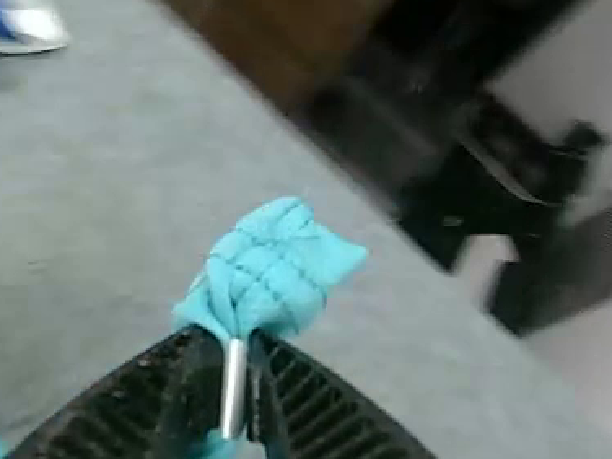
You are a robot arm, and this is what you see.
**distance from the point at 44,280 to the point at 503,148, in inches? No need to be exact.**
Just about 52 in.

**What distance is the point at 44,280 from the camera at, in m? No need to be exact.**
Estimated at 0.41 m.

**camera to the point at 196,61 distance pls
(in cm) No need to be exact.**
About 53 cm from the camera.

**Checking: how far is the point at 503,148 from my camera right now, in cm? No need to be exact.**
The depth is 158 cm.

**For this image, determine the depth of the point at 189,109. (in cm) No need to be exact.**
Roughly 51 cm from the viewpoint.

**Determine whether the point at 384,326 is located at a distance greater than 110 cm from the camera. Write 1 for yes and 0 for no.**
0

